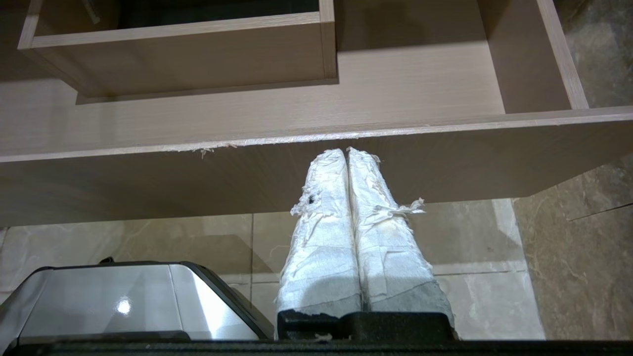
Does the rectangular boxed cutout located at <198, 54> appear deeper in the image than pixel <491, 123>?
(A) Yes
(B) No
A
